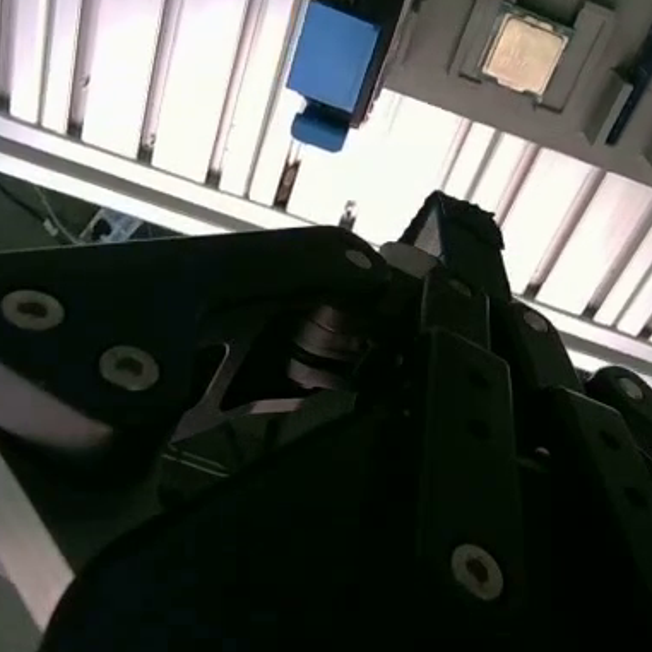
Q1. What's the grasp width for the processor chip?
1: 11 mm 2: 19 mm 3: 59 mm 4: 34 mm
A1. 4: 34 mm

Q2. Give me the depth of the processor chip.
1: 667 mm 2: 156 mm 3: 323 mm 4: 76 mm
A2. 3: 323 mm

